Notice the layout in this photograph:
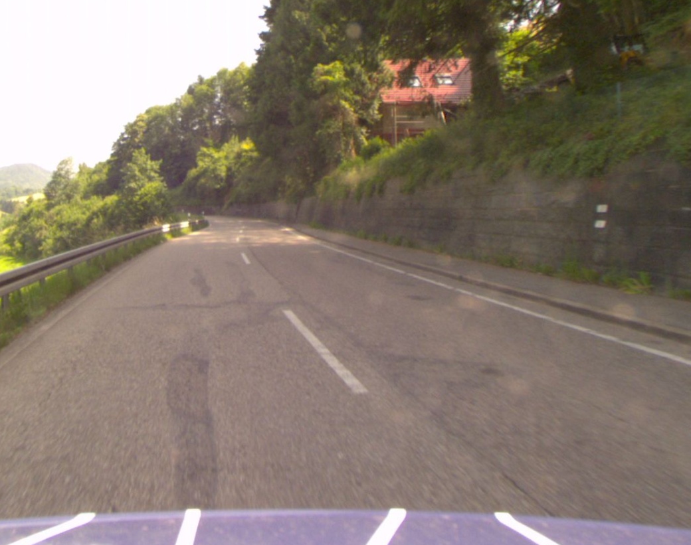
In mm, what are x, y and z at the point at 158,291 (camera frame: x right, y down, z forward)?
(-3807, 417, 11713)

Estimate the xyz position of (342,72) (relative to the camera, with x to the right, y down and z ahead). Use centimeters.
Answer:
(-56, -1437, 4346)

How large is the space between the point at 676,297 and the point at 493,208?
617 cm

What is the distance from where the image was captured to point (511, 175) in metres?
14.9

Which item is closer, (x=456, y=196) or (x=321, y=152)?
(x=456, y=196)

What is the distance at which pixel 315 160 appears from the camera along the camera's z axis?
50144 mm

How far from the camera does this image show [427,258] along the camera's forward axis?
743 inches

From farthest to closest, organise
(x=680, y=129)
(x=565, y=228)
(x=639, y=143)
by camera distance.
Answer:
(x=565, y=228) > (x=639, y=143) > (x=680, y=129)

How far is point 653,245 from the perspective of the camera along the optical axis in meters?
10.5

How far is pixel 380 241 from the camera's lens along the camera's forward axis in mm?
24640

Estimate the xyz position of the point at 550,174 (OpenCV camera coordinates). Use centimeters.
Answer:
(382, -200, 1332)

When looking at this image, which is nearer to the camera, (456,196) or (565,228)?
(565,228)

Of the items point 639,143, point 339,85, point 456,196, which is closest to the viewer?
point 639,143

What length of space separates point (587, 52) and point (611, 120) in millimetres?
3895

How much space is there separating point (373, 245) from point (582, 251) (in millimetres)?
13366

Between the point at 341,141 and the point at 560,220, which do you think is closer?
the point at 560,220

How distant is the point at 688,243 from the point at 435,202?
9.98 metres

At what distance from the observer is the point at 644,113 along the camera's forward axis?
39.1 ft

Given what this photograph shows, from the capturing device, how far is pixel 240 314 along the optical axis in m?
9.92

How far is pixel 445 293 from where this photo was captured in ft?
41.4

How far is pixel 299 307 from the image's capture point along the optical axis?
415 inches

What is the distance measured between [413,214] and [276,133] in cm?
3261

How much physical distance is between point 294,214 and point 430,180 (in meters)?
45.7
